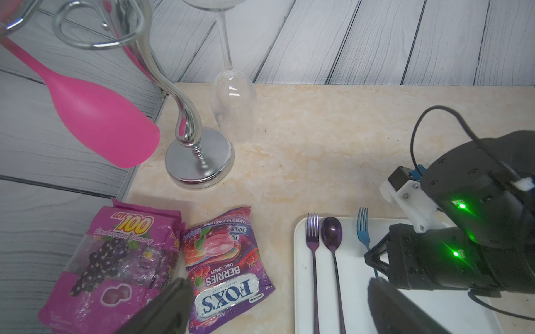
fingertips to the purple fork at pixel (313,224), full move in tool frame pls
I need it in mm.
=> right 73, down 139, forward 203
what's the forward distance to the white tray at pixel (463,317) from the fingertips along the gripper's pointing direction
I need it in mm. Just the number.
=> 100
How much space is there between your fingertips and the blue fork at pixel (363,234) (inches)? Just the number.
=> 11.5
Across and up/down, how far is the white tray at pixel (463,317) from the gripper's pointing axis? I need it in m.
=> right 0.292, down 0.221
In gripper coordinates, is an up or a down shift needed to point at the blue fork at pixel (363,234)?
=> down
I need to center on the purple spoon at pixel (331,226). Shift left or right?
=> right
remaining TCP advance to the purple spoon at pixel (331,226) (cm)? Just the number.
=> 19.5
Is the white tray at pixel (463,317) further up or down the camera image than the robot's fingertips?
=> down
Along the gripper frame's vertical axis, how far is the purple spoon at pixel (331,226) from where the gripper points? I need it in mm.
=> down 137
